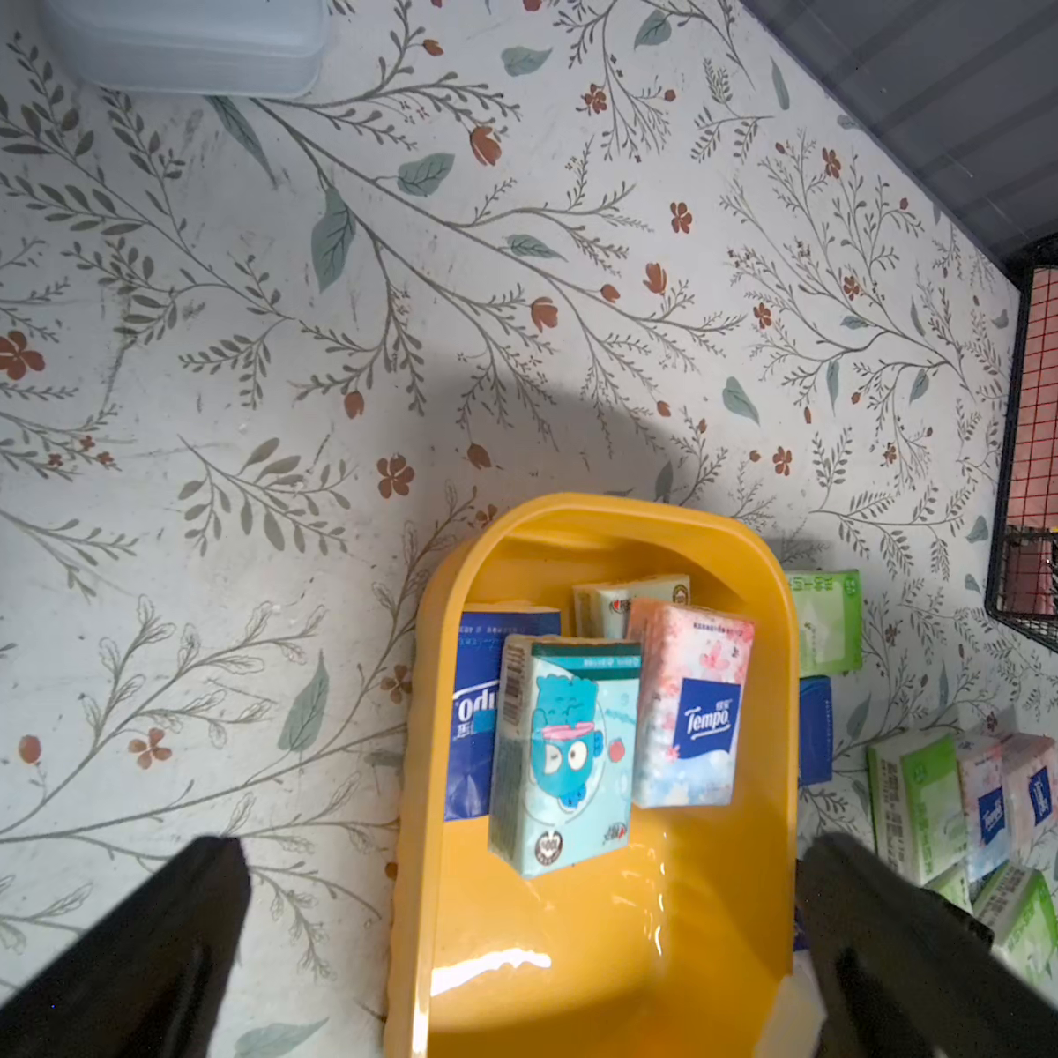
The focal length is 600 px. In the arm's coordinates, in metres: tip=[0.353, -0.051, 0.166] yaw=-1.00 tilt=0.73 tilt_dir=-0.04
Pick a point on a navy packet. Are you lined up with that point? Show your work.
Navy packet: at (473, 713)
Going straight down, the gripper lands at: (337, 710)
Offset right in the image ~ 0.042 m
Offset up in the image ~ 0.000 m
Image right, in the arm's axes = (cos(yaw), sin(yaw)) = (cos(-1.00), sin(-1.00)) = (0.540, -0.841)
Image up, in the arm's axes = (-sin(yaw), cos(yaw)) = (0.841, 0.540)
Move = offset right * image right + offset up * image up = 0.042 * (0.540, -0.841) + 0.000 * (0.841, 0.540) = (0.023, -0.035) m
New position = tip + move = (0.353, -0.051) + (0.023, -0.035) = (0.376, -0.086) m
Distance to move = sqrt(0.023**2 + (-0.035)**2) = 0.042 m
Lined up (within 0.02 m)? 0.042 >= 0.02, so no
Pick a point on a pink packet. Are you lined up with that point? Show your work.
Pink packet: at (691, 706)
Going straight down, the gripper lands at: (337, 710)
Offset right in the image ~ 0.123 m
Offset up in the image ~ -0.001 m
Image right, in the arm's axes = (cos(yaw), sin(yaw)) = (cos(-1.00), sin(-1.00)) = (0.540, -0.841)
Image up, in the arm's axes = (-sin(yaw), cos(yaw)) = (0.841, 0.540)
Move = offset right * image right + offset up * image up = 0.123 * (0.540, -0.841) + (-0.001) * (0.841, 0.540) = (0.066, -0.104) m
New position = tip + move = (0.353, -0.051) + (0.066, -0.104) = (0.419, -0.155) m
Distance to move = sqrt(0.066**2 + (-0.104)**2) = 0.123 m
Lined up (within 0.02 m)? 0.123 >= 0.02, so no
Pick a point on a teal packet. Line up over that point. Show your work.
Teal packet: at (562, 750)
Going straight down, the gripper lands at: (337, 710)
Offset right in the image ~ 0.065 m
Offset up in the image ~ -0.010 m
Image right, in the arm's axes = (cos(yaw), sin(yaw)) = (cos(-1.00), sin(-1.00)) = (0.540, -0.841)
Image up, in the arm's axes = (-sin(yaw), cos(yaw)) = (0.841, 0.540)
Move = offset right * image right + offset up * image up = 0.065 * (0.540, -0.841) + (-0.010) * (0.841, 0.540) = (0.027, -0.060) m
New position = tip + move = (0.353, -0.051) + (0.027, -0.060) = (0.380, -0.111) m
Distance to move = sqrt(0.027**2 + (-0.060)**2) = 0.066 m
Already lined up (within 0.02 m)? 0.066 >= 0.02, so no
